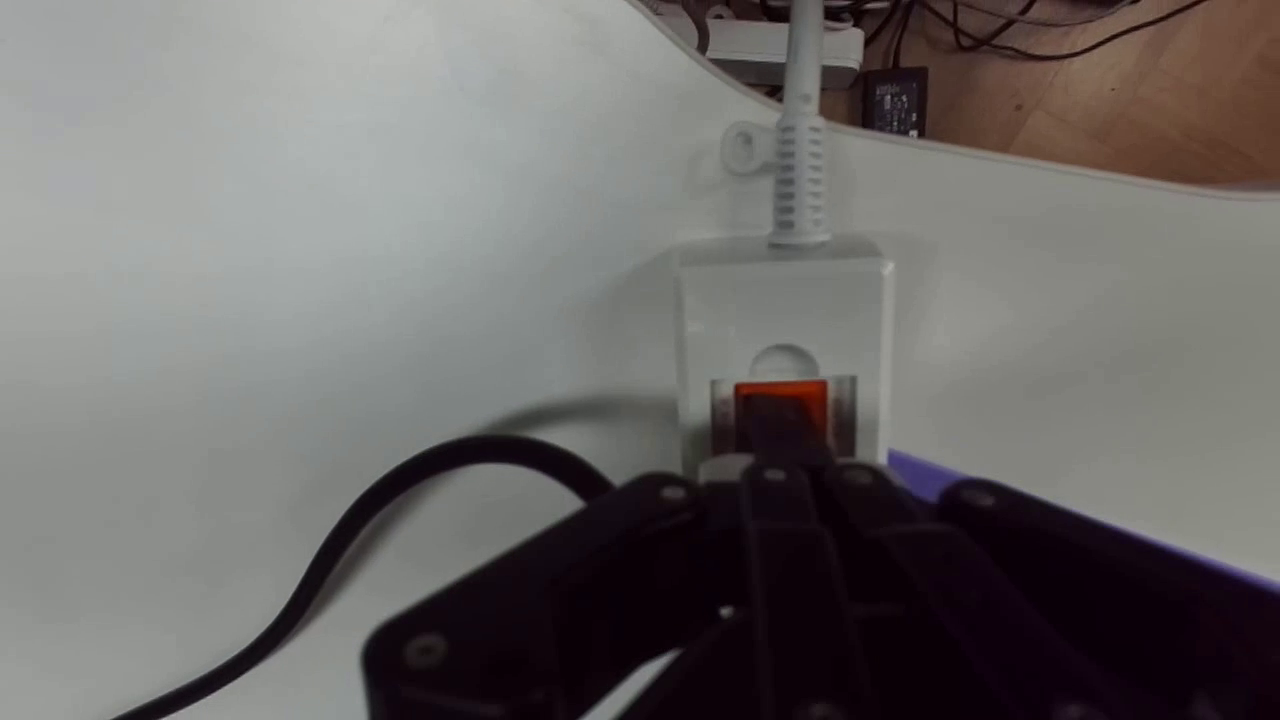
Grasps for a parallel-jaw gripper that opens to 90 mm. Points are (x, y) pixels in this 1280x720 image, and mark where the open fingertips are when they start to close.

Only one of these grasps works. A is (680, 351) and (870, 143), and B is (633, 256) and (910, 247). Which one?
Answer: B

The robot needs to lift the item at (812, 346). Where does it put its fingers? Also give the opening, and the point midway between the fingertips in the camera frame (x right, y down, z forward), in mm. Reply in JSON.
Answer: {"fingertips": [[633, 261], [910, 245]], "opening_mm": 71, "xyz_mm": [33, -28, 190]}

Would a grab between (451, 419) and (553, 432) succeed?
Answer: No

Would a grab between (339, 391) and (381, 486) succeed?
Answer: No

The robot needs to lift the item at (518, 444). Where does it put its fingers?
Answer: [[491, 378], [512, 471]]

